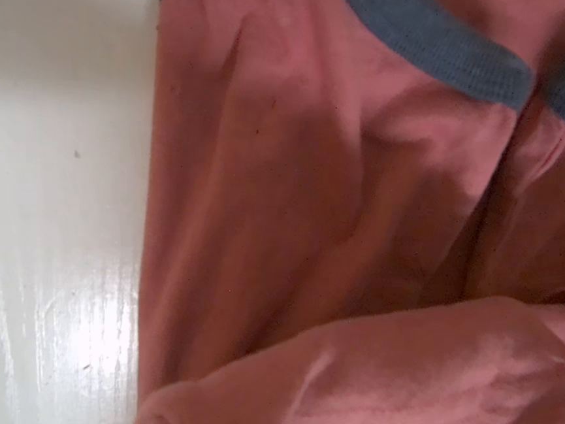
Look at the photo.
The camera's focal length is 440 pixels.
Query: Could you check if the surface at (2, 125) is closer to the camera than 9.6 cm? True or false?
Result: false
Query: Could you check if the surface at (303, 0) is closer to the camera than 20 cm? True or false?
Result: true
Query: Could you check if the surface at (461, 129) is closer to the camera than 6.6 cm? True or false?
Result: false
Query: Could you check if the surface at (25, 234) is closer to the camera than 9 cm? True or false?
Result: false
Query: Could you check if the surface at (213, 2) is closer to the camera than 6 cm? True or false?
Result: false
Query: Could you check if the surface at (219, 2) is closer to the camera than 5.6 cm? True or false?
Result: false
